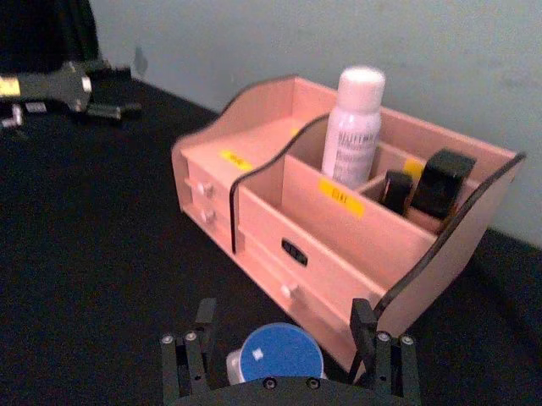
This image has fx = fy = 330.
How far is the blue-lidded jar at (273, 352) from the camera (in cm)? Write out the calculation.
Actual span ~ 6.3 cm
Edges: (228, 355), (319, 349)
Apparent span = sqrt((319 - 228)**2 + (355 - 349)**2) = 91 px
Distance = focal length * actual span / apparent span = 330 * 6.3 / 91 = 22.8 cm
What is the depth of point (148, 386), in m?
0.251
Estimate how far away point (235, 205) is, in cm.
31.6
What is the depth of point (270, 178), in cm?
33.0
